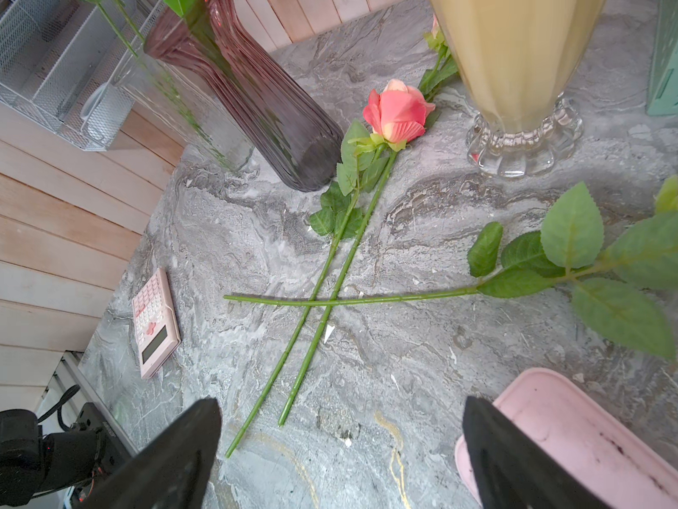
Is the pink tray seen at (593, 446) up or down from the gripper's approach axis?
down
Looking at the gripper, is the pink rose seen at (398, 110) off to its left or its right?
right
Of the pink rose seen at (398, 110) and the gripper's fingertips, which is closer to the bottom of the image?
the gripper's fingertips
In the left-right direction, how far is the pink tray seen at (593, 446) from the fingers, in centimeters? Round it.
right by 14 centimeters
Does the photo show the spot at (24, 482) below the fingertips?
yes
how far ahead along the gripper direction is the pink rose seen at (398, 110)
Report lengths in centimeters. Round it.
26 centimeters
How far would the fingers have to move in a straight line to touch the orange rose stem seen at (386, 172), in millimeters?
282 millimeters
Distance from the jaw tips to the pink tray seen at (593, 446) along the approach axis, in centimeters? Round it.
4 centimeters
